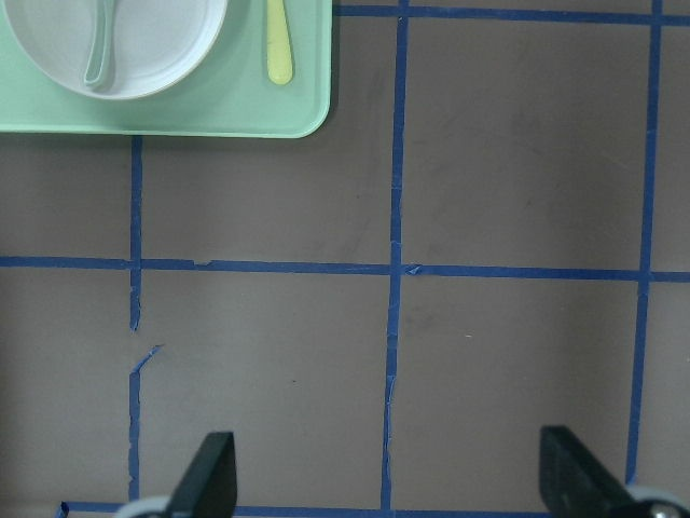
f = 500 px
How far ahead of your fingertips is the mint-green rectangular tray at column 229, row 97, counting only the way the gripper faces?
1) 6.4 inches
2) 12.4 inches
2) 12.4 inches

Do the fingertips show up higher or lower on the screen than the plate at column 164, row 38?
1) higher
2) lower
2) lower

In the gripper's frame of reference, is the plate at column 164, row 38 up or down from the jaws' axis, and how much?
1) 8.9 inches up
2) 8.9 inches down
1) 8.9 inches up

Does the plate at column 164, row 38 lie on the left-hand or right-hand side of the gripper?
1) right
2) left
2) left

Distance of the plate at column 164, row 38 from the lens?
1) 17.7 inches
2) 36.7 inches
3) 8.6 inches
1) 17.7 inches

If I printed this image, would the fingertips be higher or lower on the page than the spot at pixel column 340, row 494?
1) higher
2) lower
1) higher

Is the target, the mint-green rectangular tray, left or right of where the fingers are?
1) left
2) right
1) left

